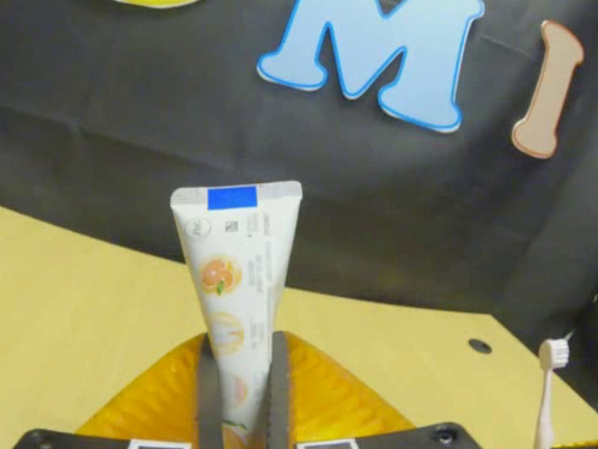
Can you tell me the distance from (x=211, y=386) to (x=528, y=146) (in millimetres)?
700

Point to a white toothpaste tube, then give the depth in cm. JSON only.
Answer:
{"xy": [237, 264], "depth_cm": 10.3}

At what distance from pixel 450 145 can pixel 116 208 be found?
561 mm

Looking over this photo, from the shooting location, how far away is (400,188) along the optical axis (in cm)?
60.9

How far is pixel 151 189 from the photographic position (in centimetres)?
56.3

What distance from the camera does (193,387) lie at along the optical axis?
100 mm

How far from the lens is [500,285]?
2.342 feet

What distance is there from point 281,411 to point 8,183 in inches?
26.16

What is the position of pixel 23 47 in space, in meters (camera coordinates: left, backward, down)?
(0.442, -0.437, -0.317)

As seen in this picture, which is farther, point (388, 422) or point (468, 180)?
point (468, 180)

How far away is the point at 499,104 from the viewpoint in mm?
577

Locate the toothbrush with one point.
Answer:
(545, 395)

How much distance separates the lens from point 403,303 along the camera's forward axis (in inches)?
27.91

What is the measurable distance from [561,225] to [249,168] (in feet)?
2.172

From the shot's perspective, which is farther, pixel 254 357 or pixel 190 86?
pixel 190 86

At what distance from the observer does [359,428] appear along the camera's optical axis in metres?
0.084

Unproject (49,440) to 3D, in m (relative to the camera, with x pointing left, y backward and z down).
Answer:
(0.052, -0.060, 0.059)

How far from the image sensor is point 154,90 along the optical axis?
0.501 metres
